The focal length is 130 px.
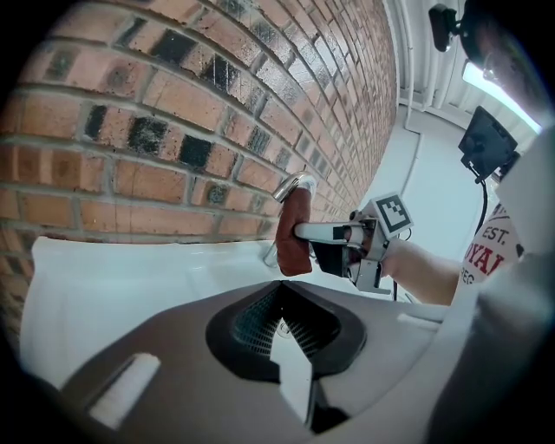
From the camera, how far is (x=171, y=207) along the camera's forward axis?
0.576ft

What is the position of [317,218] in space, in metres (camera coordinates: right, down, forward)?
(0.197, -0.008, 0.633)

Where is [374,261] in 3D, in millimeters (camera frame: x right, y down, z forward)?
(144, 61, 165)

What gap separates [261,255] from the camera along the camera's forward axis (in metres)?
0.359

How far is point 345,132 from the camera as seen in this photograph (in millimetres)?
410

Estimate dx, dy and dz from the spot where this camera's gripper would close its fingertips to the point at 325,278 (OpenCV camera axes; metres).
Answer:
(0.183, 0.181, 0.374)

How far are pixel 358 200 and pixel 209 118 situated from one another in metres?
1.381

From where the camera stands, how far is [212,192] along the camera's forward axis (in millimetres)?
216

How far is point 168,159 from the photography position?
14.0 centimetres

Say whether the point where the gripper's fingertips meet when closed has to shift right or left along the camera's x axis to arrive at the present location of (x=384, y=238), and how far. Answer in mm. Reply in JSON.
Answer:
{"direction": "right", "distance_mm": 141}

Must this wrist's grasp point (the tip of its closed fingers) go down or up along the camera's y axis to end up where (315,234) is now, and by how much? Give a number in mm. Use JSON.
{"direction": "up", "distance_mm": 32}

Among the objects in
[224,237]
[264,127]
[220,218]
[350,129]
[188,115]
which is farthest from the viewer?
[350,129]

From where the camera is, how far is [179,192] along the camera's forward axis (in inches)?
6.84

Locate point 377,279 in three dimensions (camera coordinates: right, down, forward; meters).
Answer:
(0.153, 0.091, 0.162)

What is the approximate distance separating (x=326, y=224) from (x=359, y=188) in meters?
1.040

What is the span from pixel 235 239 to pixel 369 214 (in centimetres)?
28.8

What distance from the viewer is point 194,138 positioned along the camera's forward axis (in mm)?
150

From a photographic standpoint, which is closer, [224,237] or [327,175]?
[224,237]

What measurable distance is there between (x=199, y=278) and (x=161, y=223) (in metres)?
0.123

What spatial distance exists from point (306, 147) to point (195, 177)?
27.7cm

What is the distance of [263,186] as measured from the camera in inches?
11.39

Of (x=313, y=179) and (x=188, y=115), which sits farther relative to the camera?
(x=313, y=179)

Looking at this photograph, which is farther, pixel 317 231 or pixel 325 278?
pixel 325 278

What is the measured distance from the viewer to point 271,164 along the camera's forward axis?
273 mm

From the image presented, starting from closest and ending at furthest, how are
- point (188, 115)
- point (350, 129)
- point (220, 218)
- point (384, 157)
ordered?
point (188, 115), point (220, 218), point (350, 129), point (384, 157)

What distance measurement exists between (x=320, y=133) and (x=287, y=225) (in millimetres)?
298

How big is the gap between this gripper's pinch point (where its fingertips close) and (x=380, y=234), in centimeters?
14.6
